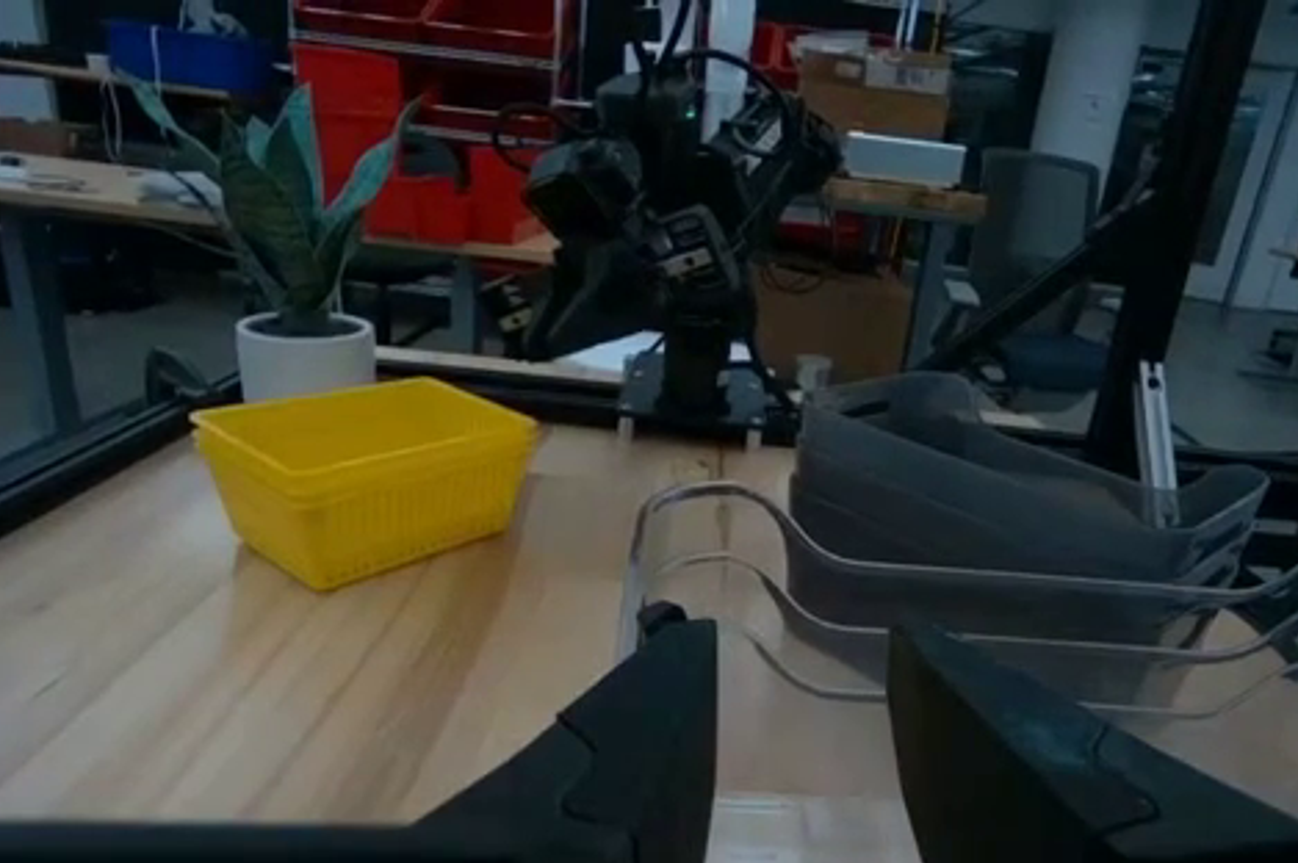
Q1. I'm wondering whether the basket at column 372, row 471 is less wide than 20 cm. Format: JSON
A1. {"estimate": true}

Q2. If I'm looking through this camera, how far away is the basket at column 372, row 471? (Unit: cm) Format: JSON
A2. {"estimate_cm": 47.7}

